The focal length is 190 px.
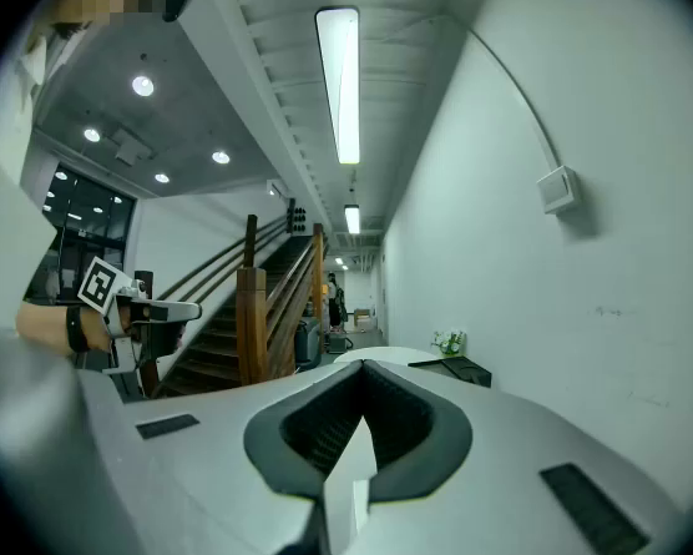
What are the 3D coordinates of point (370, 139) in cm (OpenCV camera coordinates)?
(21.1, -134.4, 156.8)

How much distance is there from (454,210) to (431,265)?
46.3cm

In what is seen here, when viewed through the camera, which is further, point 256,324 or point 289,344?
point 289,344

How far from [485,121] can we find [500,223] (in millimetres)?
409

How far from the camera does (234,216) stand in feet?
10.23

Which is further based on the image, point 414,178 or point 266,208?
point 266,208

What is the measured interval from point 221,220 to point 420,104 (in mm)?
3161

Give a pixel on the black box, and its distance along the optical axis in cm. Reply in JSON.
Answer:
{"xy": [463, 368], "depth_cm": 58.8}

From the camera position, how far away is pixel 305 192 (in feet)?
7.36

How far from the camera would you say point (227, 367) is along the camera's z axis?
1.89 meters

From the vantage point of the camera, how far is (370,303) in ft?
14.19

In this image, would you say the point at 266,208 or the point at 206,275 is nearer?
the point at 206,275

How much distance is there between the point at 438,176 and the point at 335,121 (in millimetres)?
756

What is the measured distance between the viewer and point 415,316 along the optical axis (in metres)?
1.65

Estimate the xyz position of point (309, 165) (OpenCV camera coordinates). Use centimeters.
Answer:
(-44.9, -130.1, 199.9)

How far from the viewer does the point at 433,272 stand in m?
1.20

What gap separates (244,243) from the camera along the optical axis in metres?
3.36

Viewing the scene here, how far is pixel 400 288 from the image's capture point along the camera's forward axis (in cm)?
229.5
